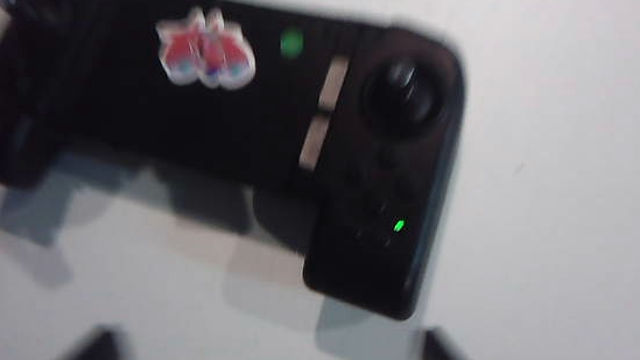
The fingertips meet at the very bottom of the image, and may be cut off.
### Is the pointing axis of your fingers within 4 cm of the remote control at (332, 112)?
yes

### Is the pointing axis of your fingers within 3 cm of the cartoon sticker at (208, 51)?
no

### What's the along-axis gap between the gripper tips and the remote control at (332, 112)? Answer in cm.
About 11.9 cm.

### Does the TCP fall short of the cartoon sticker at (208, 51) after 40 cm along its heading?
no

